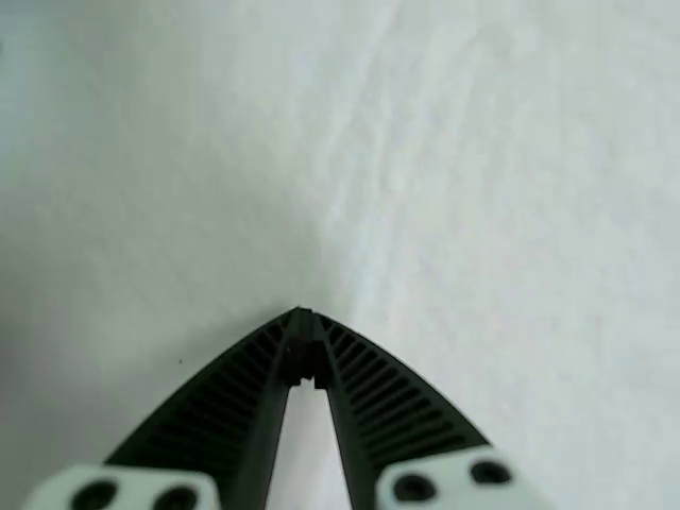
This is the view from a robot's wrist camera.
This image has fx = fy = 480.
Is the gap between the camera and the point at column 125, row 152 smaller than 0.27 m?
Answer: Yes
Is the gap between the camera and the point at column 245, row 419 smaller than 0.041 m?
Answer: No
Is the gap between the camera and the point at column 249, row 29 smaller than 0.23 m?
Answer: Yes
Is the gap between the camera and the point at column 304, row 301 smaller than 0.3 m?
Answer: Yes
Is the gap between the camera and the point at column 370, row 443 smaller than 0.2 m?
Answer: Yes
Is the gap between the camera and the point at column 248, row 85 smaller than 0.2 m?
Answer: Yes
How far from the point at column 125, row 152 is the point at column 249, row 29? Answer in a sentence.
Answer: I'd say 0.047 m.
